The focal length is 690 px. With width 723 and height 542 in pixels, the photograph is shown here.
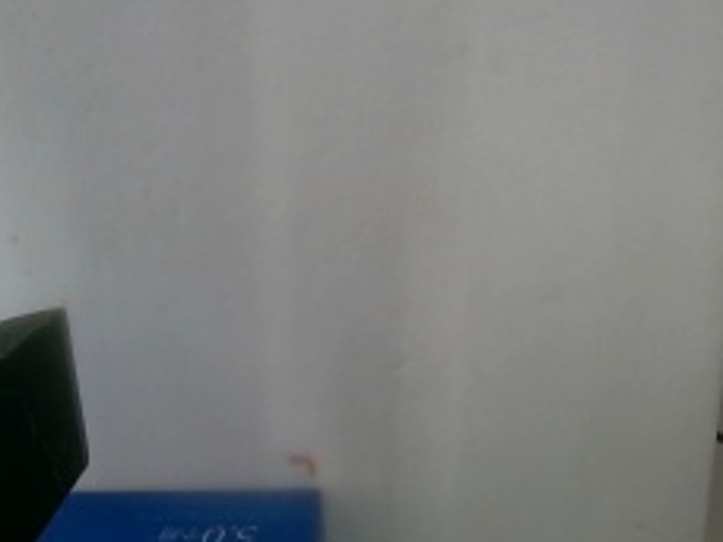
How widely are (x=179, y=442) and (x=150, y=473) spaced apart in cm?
1.7

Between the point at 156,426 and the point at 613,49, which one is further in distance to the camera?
the point at 156,426

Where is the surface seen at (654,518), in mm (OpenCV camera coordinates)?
(106, 90, 246)

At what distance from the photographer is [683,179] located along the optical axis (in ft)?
0.712

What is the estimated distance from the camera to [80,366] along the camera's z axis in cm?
23.0

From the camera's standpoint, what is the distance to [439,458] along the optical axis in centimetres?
23.9

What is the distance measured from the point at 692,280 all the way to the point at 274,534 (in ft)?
0.517

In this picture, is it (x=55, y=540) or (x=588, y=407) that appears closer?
(x=55, y=540)

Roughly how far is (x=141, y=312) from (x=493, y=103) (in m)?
0.130

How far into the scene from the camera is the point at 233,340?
0.228m

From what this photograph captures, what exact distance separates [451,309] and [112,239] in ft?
0.366

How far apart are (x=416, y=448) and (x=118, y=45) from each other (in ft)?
0.528

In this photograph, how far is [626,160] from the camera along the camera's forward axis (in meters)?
0.216

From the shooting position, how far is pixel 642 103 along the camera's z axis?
8.33 inches

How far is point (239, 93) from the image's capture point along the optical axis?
21.0cm

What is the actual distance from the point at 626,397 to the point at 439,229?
0.088m

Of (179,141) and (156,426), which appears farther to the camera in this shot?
(156,426)

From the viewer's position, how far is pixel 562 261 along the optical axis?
0.223 m

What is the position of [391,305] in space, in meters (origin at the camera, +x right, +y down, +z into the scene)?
(0.010, 0.012, 0.226)

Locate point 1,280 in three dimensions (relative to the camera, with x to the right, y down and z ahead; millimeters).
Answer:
(-118, 3, 222)

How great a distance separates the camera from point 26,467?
7.7 cm
